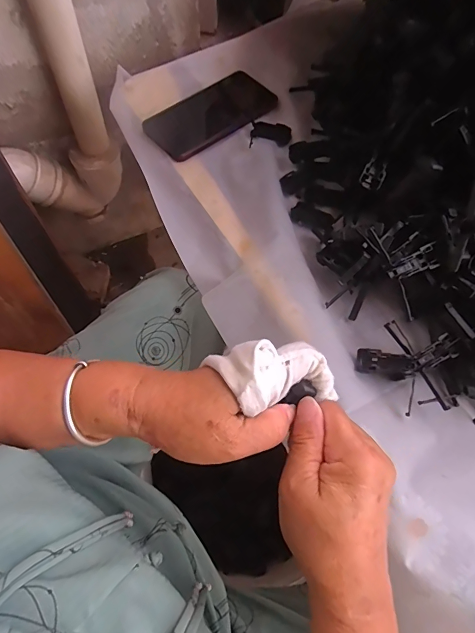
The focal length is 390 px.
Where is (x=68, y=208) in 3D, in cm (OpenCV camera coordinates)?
(-29.7, -19.0, 68.4)

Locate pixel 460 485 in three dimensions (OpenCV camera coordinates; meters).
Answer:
(0.175, 0.133, 0.307)

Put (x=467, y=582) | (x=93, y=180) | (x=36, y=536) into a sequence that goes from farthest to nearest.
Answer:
(x=93, y=180) > (x=467, y=582) > (x=36, y=536)

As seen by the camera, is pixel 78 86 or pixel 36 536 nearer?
pixel 36 536

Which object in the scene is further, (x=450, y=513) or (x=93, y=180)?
(x=93, y=180)

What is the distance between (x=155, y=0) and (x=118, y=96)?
161mm

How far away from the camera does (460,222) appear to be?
0.326m

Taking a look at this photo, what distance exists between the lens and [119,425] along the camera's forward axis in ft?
0.795

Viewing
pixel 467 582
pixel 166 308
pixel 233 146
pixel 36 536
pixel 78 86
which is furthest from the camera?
pixel 78 86

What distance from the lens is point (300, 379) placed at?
25.2 cm

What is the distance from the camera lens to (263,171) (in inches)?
17.06

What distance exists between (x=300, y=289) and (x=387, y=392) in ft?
0.392

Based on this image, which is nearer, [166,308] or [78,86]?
[166,308]

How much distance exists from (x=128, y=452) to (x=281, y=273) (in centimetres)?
25.6

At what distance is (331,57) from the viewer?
1.623 feet

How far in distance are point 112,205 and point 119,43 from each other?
0.315m

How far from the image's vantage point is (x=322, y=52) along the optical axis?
1.729ft

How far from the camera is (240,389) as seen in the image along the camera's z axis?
0.734ft

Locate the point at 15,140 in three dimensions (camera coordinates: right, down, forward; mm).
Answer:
(-354, -281, 624)

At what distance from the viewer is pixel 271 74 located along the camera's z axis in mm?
512

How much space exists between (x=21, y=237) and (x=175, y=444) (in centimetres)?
58.9

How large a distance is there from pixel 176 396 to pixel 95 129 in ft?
1.769

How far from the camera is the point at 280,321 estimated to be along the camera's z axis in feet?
1.161
